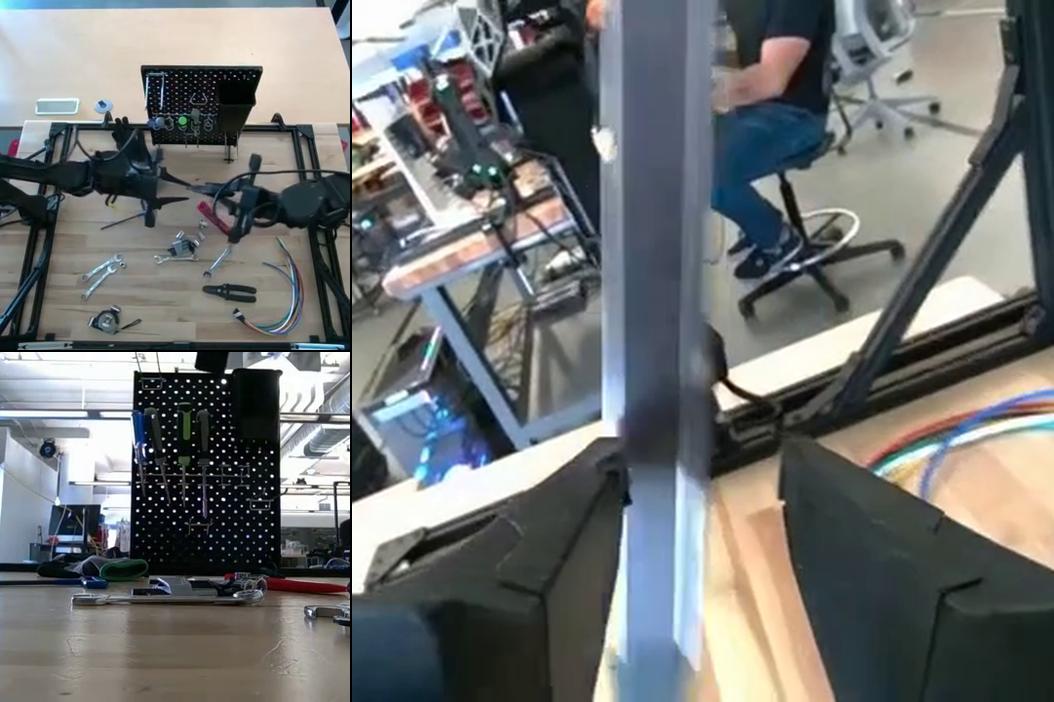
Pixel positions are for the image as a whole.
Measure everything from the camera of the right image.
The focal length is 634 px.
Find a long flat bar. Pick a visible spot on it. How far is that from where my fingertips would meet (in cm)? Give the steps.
Where the fingertips would meet: pixel (710, 466), depth ≈ 11.0 cm
Long flat bar: pixel (659, 352), depth ≈ 10.5 cm
Ahead = object depth - fingertip depth = 10.5 - 11.0 = -0.5 cm
Right of the fingertips ≈ -0.9 cm
Down from the fingertips ≈ -2.0 cm
Total distance = √(ahead² + right² + down²) = √((-0.5)² + (-0.9)² + (-2.0)²) = 2.2 cm
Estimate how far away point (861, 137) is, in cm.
385.5
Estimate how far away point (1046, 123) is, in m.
0.493
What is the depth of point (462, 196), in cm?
221.5
